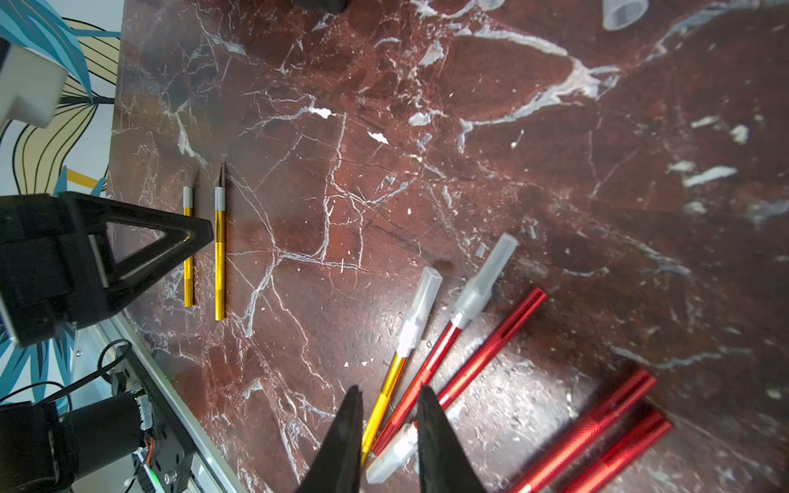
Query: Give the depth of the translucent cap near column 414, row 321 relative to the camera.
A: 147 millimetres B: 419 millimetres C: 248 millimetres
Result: A
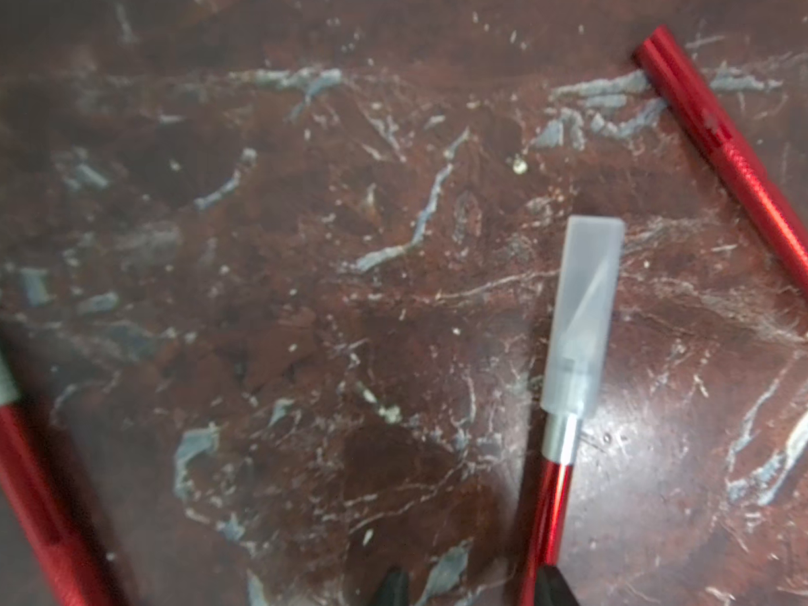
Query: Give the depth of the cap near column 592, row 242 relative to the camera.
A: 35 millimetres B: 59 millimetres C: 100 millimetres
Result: C
